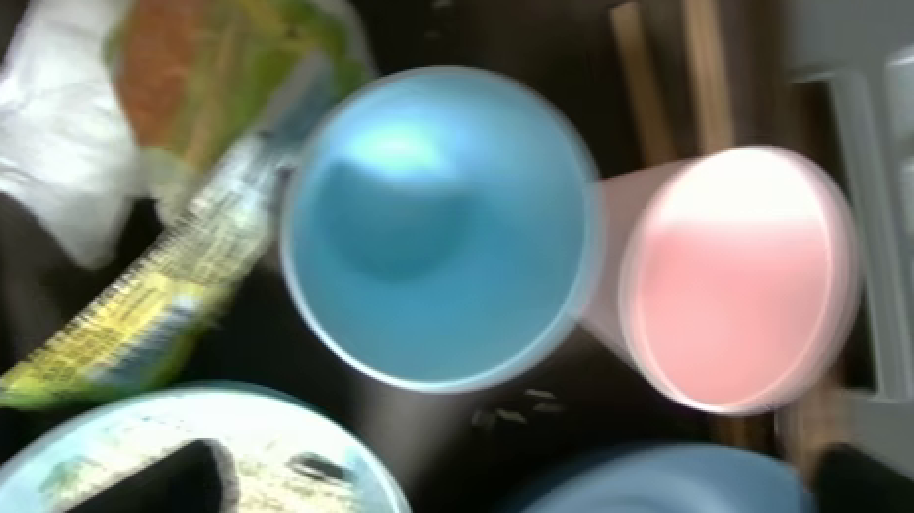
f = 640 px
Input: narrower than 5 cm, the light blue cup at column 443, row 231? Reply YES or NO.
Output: NO
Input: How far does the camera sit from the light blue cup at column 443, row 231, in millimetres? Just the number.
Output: 219
